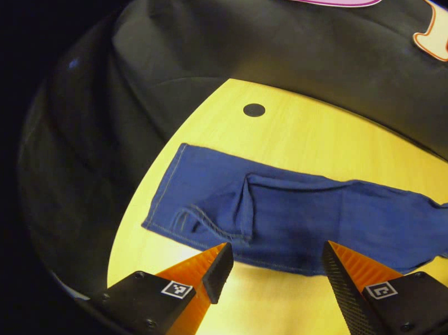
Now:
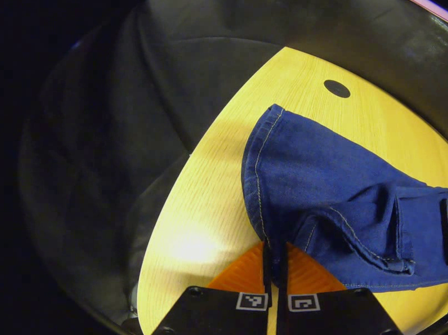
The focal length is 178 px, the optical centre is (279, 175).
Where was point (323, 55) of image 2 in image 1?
[258, 80]
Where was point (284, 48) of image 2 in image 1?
[228, 80]
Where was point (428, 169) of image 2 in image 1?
[343, 163]
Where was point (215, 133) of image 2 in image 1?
[164, 151]
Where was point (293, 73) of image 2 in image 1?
[221, 104]
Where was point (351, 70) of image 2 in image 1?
[283, 87]
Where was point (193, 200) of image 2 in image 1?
[149, 183]
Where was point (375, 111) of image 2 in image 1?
[286, 122]
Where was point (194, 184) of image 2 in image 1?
[151, 176]
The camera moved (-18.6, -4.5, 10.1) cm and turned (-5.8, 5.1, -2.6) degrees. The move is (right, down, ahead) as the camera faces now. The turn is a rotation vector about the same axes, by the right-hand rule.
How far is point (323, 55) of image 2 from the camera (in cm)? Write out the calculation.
Match in image 1: (258, 80)
Lens distortion: too large to triangulate
Estimated depth ≈ 29.2 cm
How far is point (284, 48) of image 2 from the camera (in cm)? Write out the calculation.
Match in image 1: (228, 80)
Lens distortion: too large to triangulate
Estimated depth ≈ 28.4 cm
